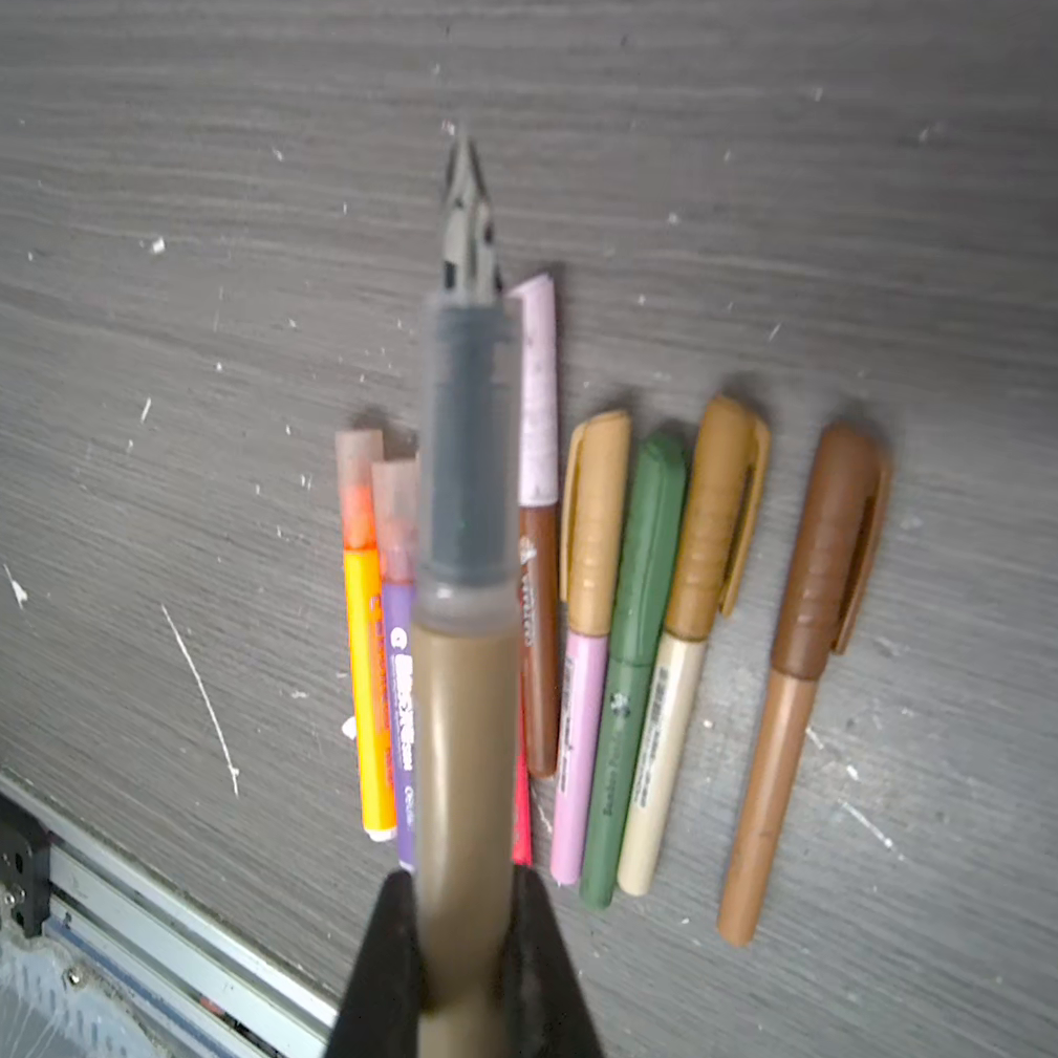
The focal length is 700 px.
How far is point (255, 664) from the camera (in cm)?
27.4
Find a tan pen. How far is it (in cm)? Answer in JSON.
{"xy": [849, 472], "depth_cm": 16.3}
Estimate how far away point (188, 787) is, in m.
0.306
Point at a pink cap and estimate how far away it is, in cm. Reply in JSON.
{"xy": [541, 440], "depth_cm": 19.6}
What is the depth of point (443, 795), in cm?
7.5
